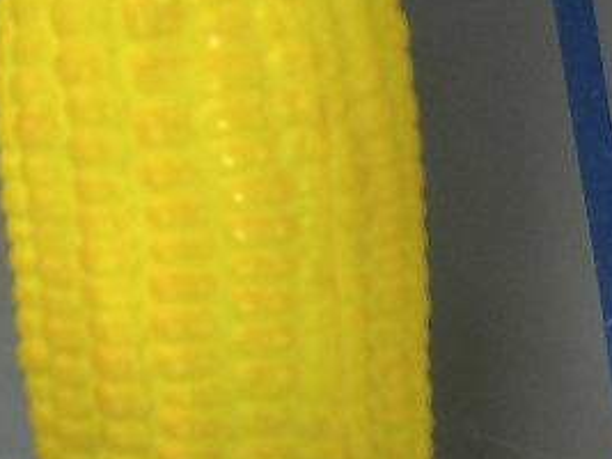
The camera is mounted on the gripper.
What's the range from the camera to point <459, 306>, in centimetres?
27.2
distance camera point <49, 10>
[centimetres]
11.0
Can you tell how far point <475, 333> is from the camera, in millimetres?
273
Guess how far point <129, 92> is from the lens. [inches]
4.2
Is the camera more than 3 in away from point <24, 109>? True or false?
True
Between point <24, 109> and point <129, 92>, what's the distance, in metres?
0.013
